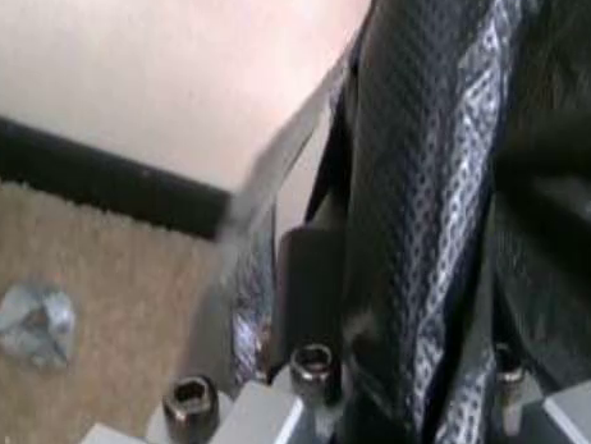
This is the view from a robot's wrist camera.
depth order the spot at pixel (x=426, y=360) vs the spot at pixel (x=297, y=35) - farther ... the spot at pixel (x=297, y=35)
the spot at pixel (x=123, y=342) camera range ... 51 cm
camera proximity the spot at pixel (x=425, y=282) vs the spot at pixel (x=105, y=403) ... the spot at pixel (x=425, y=282)
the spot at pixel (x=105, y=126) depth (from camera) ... 49 cm
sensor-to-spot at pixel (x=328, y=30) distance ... 44 cm
